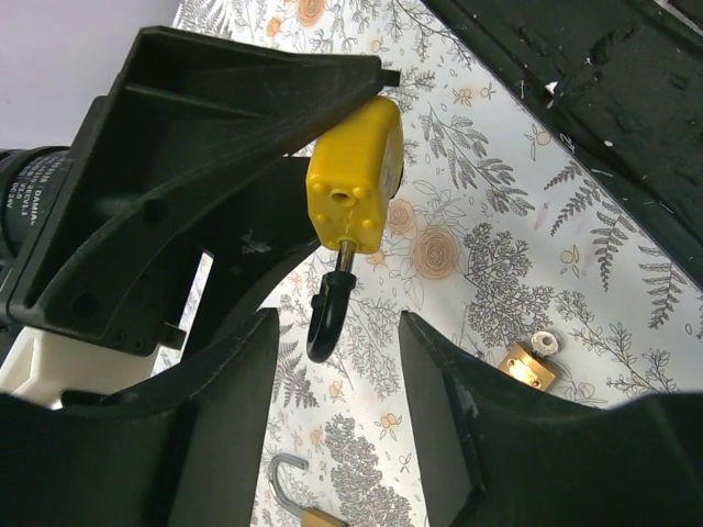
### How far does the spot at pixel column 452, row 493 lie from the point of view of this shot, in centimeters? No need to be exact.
From the lens, the spot at pixel column 452, row 493 is about 8 centimeters away.

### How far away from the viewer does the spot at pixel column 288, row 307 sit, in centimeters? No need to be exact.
The z-distance from the camera to the spot at pixel column 288, row 307 is 43 centimeters.

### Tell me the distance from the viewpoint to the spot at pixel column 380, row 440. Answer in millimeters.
The depth of the spot at pixel column 380, row 440 is 356 millimeters.

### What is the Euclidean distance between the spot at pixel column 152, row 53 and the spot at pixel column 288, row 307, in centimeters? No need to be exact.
The spot at pixel column 152, row 53 and the spot at pixel column 288, row 307 sit about 31 centimeters from each other.

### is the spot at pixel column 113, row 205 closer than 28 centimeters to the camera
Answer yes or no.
yes

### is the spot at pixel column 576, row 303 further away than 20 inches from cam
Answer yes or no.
no

